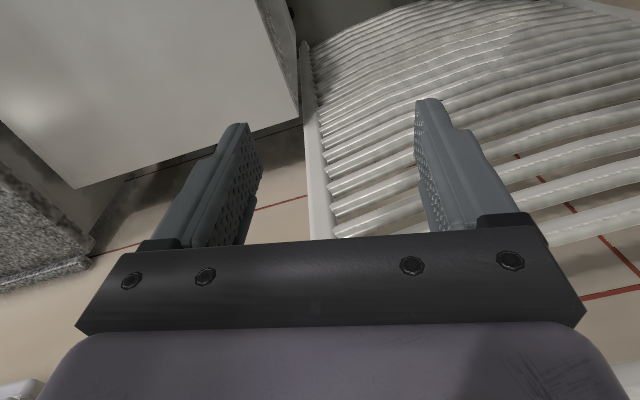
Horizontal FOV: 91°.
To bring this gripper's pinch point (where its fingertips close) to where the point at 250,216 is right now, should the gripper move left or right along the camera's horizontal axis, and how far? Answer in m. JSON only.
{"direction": "left", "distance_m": 0.035}

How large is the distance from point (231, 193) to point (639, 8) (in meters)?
1.126

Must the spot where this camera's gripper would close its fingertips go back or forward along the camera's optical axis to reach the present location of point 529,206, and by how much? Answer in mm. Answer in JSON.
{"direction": "forward", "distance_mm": 149}

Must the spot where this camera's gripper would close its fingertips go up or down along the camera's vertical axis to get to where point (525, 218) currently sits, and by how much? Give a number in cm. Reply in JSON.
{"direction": "down", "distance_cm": 3.4}

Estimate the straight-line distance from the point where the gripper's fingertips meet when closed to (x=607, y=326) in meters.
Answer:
0.358

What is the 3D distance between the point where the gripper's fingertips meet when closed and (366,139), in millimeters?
355

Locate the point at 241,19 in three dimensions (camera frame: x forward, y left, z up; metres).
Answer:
(0.478, 0.120, 0.275)

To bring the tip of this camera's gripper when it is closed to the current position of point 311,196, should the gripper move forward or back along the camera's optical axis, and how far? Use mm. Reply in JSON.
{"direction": "forward", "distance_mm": 289}

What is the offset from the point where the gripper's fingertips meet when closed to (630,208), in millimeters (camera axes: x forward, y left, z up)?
(107, -249, -37)

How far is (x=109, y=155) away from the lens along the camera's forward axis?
1.999ft

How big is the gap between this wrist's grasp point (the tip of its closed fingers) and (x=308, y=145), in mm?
402

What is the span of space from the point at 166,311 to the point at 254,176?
0.307ft

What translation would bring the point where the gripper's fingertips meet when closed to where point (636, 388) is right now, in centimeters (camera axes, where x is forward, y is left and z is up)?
(3.1, -17.8, -13.9)

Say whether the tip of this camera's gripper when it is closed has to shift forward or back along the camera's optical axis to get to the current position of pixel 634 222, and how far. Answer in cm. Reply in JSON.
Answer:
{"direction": "forward", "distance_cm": 10.6}

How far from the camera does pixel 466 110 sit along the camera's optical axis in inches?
17.06

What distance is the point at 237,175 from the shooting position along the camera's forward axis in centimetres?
13.0

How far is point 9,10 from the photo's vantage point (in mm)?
451

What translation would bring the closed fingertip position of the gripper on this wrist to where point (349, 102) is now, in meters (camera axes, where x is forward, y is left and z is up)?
(0.447, -0.050, 0.156)

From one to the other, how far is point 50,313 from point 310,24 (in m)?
1.213

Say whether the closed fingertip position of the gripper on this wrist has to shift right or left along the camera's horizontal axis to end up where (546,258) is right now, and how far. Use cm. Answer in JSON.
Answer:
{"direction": "right", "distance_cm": 3.6}
